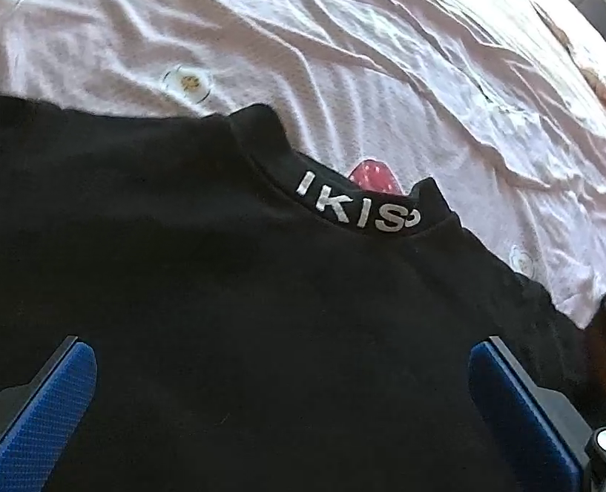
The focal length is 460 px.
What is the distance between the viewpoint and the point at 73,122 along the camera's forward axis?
0.639 ft

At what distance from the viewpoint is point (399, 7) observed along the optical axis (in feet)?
1.48

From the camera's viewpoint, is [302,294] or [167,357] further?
[302,294]

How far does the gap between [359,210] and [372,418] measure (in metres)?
0.12

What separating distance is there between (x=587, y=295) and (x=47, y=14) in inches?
19.49

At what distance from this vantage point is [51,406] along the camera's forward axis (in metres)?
0.09

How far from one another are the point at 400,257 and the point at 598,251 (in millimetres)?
322

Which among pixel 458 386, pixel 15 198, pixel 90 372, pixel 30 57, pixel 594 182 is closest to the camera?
pixel 90 372

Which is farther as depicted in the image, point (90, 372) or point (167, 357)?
point (167, 357)

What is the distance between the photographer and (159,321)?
0.18 m

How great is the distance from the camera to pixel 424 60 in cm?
42.7

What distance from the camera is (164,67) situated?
25.5 cm

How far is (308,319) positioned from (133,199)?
0.10 metres

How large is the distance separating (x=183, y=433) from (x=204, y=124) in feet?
0.50

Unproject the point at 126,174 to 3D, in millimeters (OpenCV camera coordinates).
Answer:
(-82, -33, 200)

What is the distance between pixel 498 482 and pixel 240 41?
334mm

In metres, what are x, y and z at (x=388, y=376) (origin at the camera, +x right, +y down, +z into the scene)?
(0.044, 0.068, 0.228)

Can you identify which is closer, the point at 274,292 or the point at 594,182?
the point at 274,292

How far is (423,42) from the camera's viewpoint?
17.47 inches

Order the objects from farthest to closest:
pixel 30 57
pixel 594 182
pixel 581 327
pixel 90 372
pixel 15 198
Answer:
pixel 594 182 → pixel 581 327 → pixel 30 57 → pixel 15 198 → pixel 90 372

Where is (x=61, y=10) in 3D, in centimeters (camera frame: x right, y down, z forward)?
(-15.0, -14.5, 22.8)

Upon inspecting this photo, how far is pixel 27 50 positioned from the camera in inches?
8.10

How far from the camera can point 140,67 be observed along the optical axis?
24.6cm
